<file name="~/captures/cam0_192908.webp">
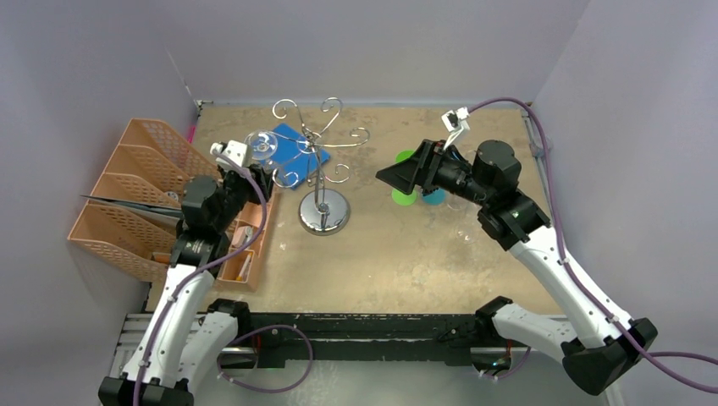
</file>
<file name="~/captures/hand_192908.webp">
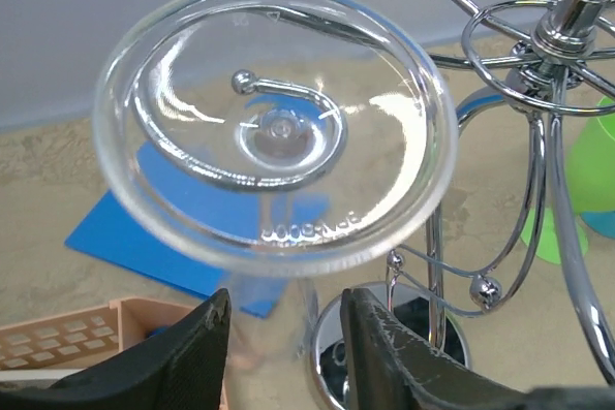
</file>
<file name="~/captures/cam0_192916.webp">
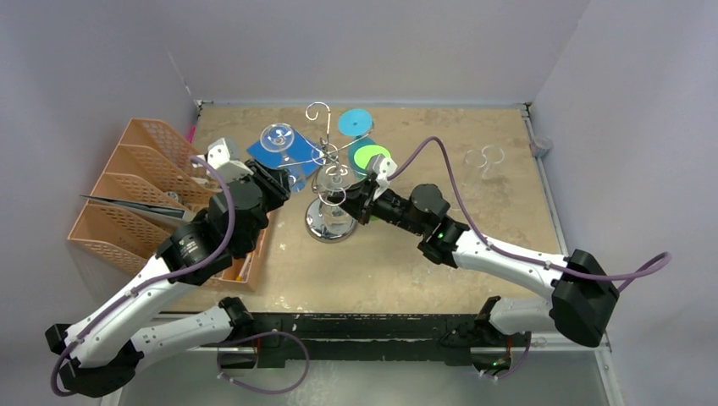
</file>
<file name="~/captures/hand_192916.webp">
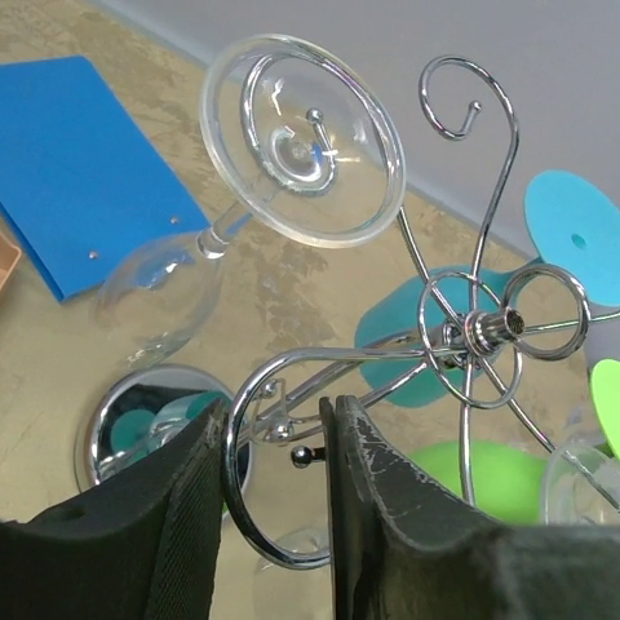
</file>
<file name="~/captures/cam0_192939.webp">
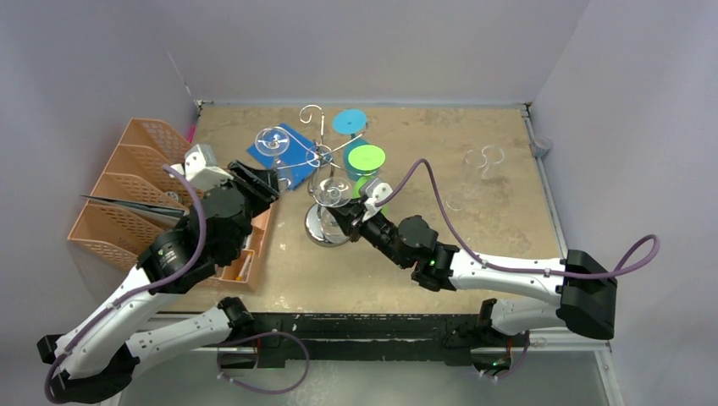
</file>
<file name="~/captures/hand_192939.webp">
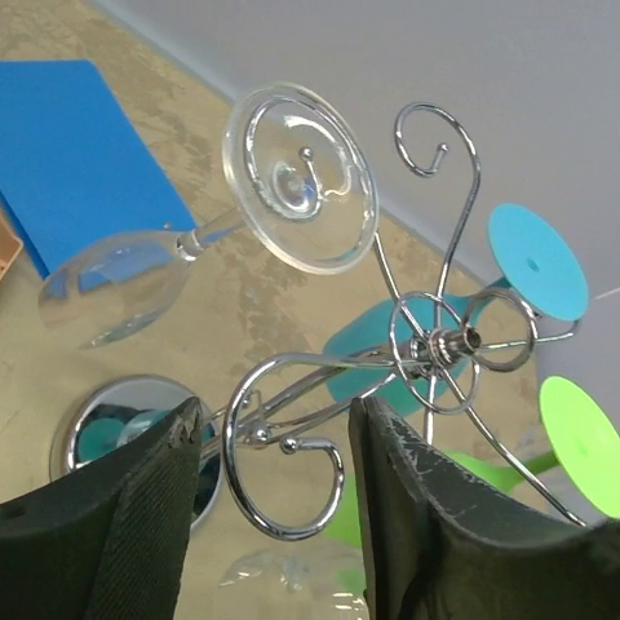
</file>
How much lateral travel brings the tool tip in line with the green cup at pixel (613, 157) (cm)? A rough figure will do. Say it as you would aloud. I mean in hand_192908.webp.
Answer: Twenty-four centimetres right
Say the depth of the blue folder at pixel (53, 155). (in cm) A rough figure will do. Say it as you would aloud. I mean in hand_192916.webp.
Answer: Forty-nine centimetres
